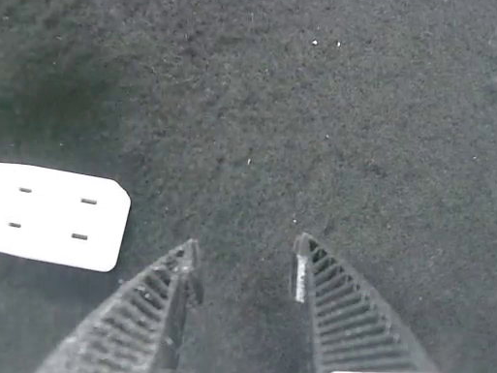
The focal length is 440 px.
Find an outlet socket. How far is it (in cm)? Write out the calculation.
Location: (44, 216)
Edges: (23, 257), (39, 167)
Size in the image = √((39 − 23)² + (257 − 167)²) = 91 px
Physical size ≈ 3.0 cm
Depth = focal length × physical size / size in the image = 440 × 3.0 / 91 = 14.5 cm
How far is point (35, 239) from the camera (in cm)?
14.3
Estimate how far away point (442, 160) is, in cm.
17.8
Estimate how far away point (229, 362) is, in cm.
15.4
